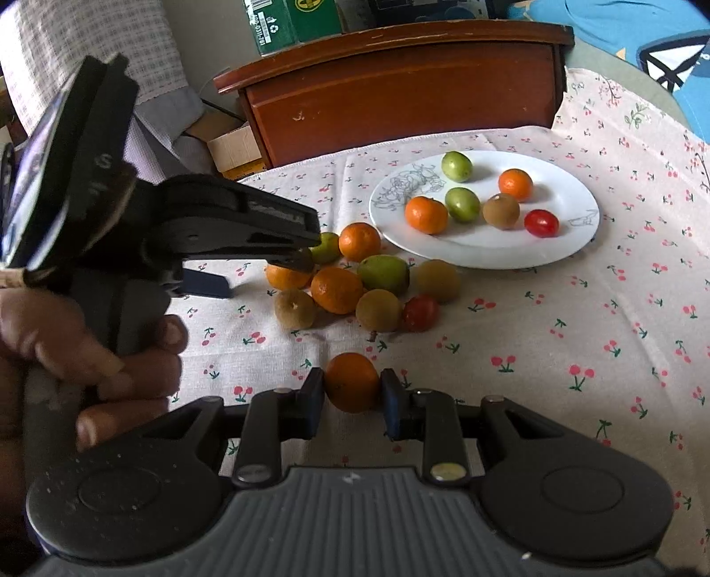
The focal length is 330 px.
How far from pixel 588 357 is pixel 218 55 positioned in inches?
37.63

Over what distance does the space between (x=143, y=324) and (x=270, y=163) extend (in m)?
0.400

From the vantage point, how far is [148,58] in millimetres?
421

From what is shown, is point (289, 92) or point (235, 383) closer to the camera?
point (235, 383)

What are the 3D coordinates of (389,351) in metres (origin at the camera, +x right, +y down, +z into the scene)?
(0.022, 0.030, 0.189)

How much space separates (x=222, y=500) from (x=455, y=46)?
0.474 m

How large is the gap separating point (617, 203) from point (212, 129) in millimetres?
739

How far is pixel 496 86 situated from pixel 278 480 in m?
0.487

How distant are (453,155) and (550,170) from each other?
106 millimetres

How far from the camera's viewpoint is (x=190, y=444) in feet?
0.202

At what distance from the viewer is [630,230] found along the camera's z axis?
20.6 centimetres

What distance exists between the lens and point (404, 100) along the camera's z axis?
1.249 feet

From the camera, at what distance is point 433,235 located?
0.247 metres

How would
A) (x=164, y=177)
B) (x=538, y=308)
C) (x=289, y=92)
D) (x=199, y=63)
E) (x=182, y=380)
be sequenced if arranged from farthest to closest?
(x=199, y=63)
(x=164, y=177)
(x=289, y=92)
(x=182, y=380)
(x=538, y=308)

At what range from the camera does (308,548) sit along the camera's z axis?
0.127 feet

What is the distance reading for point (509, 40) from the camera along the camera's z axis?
28.8 centimetres

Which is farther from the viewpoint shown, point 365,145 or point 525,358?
point 365,145

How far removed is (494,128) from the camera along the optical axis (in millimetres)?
395

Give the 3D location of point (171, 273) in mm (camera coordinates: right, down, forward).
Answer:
(-85, -12, 139)

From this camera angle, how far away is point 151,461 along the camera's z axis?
0.174 feet

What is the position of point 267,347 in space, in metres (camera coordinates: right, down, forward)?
(-0.056, 0.032, 0.215)

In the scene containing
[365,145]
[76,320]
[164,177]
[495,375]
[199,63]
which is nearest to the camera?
[76,320]

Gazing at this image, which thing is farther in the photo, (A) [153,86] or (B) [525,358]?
(A) [153,86]
